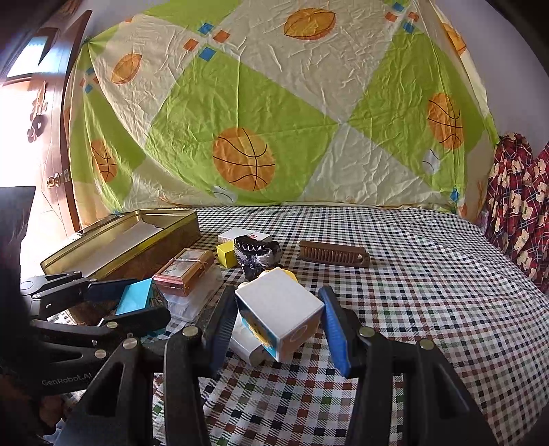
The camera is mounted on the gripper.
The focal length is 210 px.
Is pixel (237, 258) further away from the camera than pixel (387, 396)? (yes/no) yes
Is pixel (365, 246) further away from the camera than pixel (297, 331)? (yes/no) yes
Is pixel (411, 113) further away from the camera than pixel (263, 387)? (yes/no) yes
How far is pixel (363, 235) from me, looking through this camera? 357 mm
